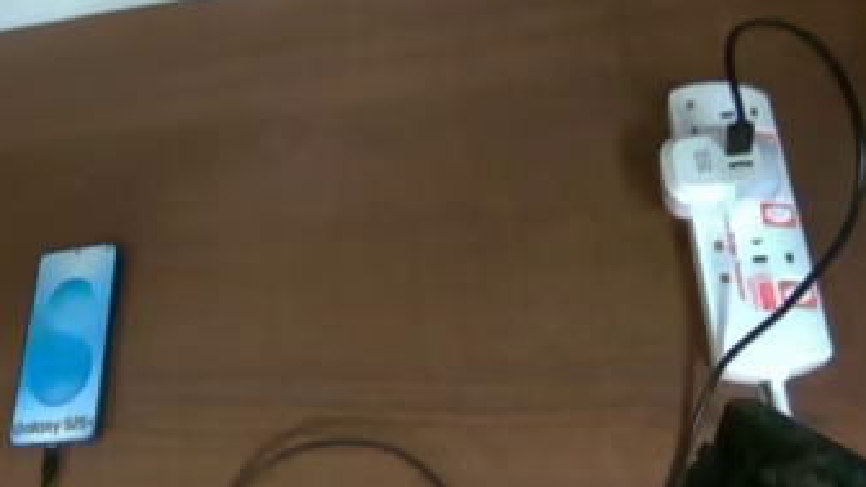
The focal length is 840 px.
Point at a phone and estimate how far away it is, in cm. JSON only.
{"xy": [68, 338], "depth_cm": 65.7}
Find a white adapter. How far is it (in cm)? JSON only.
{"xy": [730, 197], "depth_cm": 53.4}
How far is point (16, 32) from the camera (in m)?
0.892
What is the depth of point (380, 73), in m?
0.728
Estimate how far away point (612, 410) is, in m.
0.529
